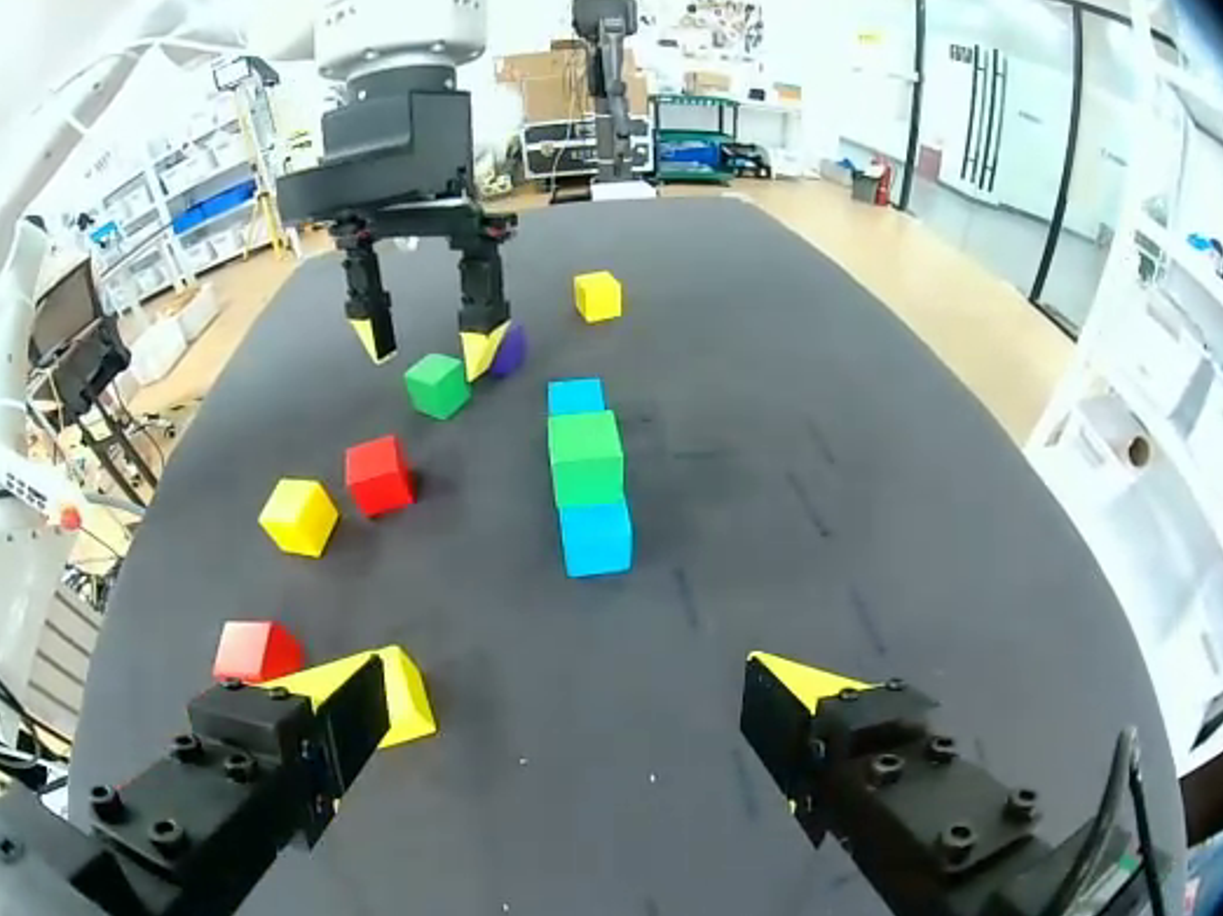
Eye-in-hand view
[request] If a robot misplaced the yellow cube seen at column 298, row 516 onto the green cube seen at column 584, row 443's location, which direction in the image fixes it, right or left?
[reply] left
[request] If the gripper were directly over the small red cube seen at column 376, row 474 but should be over the green cube seen at column 584, row 443, which way should it shift to correct the error, left or right?
[reply] right
[request] To push the yellow cube seen at column 298, row 516 off the farther of the photo's left and right edges, which side of it do I poke, left or right?
[reply] left
